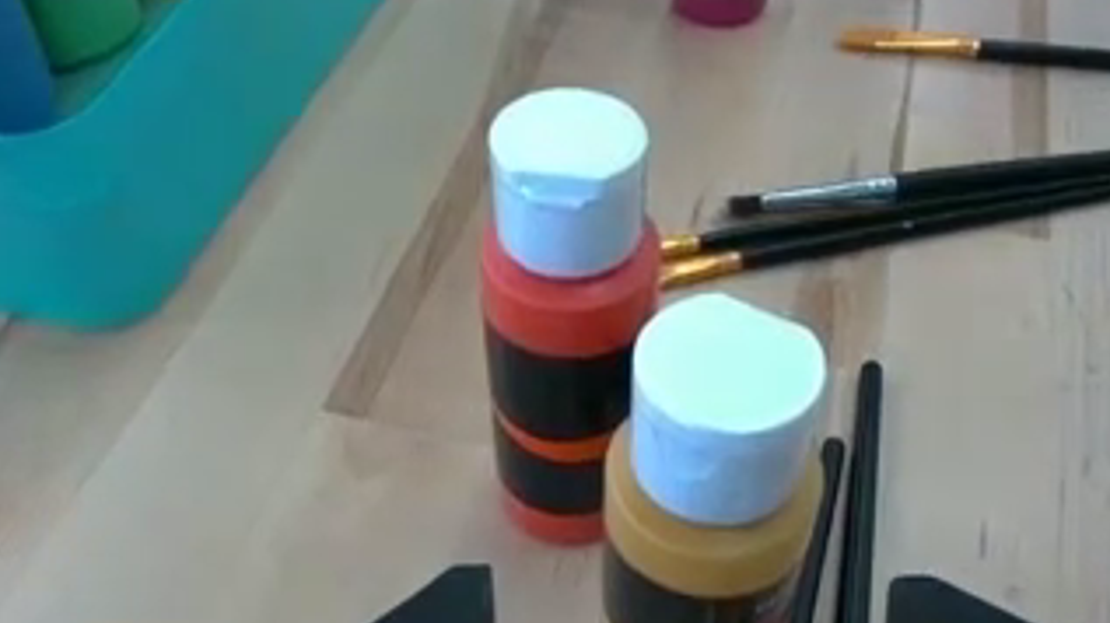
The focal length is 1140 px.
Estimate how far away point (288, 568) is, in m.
0.25
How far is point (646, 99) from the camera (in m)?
0.36
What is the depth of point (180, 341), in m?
0.29
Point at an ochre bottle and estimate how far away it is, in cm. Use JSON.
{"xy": [709, 463], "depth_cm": 16.1}
